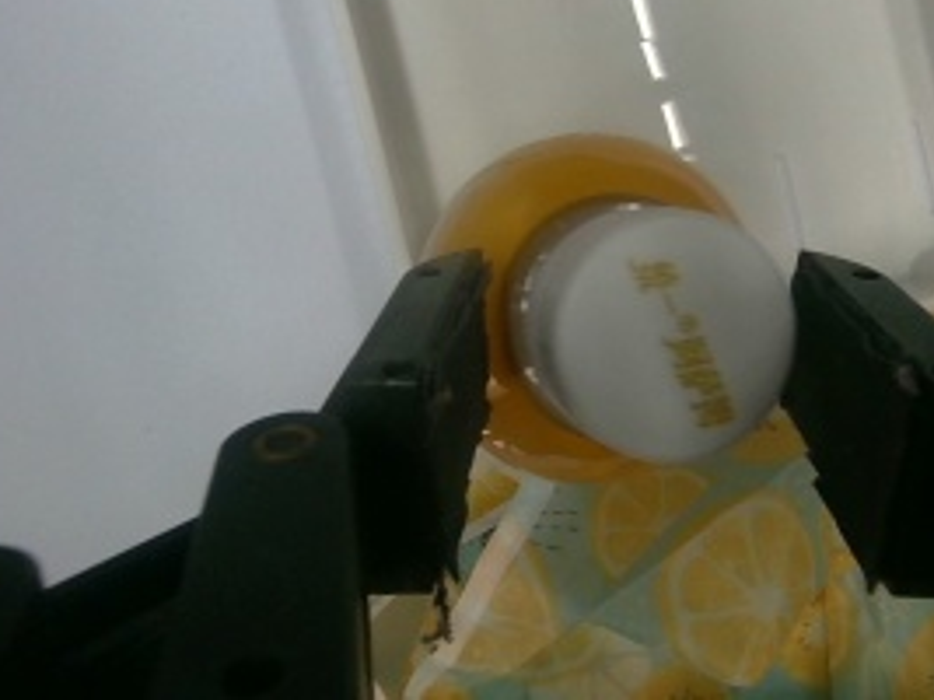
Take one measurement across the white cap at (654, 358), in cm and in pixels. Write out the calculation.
True size ≈ 2.9 cm
Edge pixels: (654, 208), (654, 460)
Size in the image = 460 − 208 = 252 px
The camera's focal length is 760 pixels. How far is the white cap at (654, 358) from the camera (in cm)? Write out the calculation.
Distance from the camera = focal length × true size / size in the image = 760 × 2.9 / 252 = 8.7 cm
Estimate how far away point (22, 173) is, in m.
0.224
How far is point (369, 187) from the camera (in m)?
0.242
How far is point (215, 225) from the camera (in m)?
0.234
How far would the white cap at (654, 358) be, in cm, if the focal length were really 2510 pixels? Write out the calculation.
Distance from the camera = focal length × true size / size in the image = 2510 × 2.9 / 252 = 28.9 cm
